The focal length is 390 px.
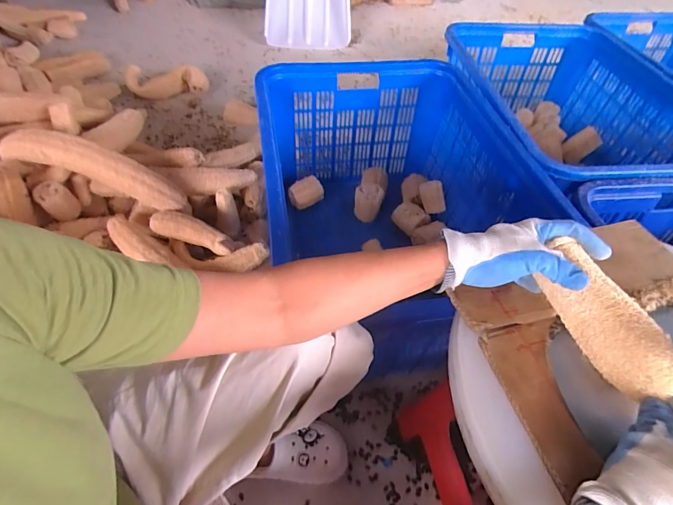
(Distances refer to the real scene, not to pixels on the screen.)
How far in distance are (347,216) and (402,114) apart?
0.367 meters

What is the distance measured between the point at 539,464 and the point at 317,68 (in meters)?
1.048

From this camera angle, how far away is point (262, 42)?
199.0 centimetres

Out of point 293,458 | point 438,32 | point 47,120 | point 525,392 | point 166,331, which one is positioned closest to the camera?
point 166,331

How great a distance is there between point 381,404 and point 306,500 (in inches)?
9.53

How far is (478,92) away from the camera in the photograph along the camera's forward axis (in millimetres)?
1069

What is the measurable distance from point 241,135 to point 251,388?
1330 mm

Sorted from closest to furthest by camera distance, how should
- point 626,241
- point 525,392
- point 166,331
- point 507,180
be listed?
point 166,331 < point 525,392 < point 626,241 < point 507,180

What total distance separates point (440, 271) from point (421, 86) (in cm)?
90.7

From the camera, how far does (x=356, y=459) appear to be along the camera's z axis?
80.8 centimetres

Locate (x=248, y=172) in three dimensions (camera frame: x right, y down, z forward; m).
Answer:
(-0.254, -0.231, 1.116)

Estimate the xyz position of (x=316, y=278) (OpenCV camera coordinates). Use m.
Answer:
(-0.019, 0.025, 0.371)

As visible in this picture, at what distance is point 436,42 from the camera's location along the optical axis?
82.14 inches

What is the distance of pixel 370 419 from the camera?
0.858 m

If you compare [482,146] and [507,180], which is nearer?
[507,180]

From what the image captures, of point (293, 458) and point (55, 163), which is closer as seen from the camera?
point (293, 458)

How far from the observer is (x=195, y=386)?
15.62 inches

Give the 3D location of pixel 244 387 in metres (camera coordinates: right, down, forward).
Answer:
(-0.094, 0.138, 0.400)

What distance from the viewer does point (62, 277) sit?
0.777 feet

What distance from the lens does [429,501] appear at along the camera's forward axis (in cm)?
76.0

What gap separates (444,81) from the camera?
111.4 cm

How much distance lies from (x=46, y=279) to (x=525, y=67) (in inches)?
66.04

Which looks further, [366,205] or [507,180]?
[366,205]
